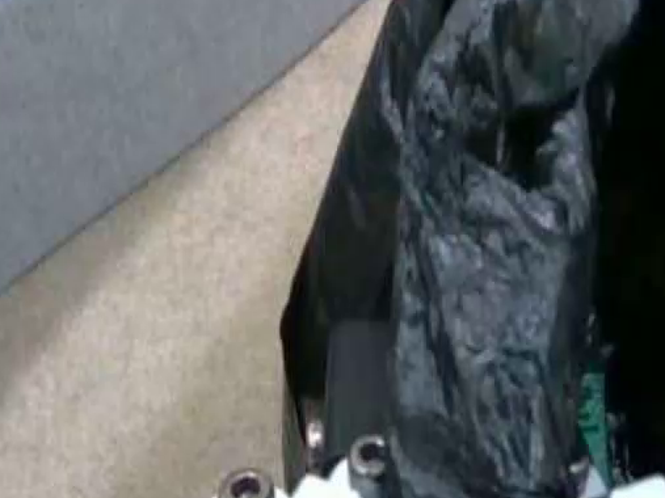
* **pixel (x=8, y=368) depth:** 511 mm
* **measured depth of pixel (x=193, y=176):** 610 mm
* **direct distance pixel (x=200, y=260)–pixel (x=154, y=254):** 41 mm
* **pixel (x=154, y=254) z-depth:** 565 mm
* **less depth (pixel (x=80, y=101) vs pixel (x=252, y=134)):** pixel (x=80, y=101)
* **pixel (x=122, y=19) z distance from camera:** 510 mm
